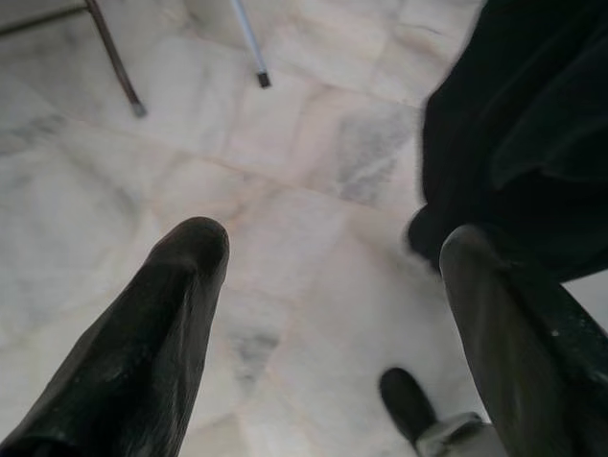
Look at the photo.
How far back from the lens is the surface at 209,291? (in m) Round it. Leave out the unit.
0.08

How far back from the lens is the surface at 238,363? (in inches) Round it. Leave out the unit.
27

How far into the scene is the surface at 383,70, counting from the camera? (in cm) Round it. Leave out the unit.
82

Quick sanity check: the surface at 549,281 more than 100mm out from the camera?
no

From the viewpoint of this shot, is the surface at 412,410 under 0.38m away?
no

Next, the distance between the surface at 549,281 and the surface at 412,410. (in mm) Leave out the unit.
604

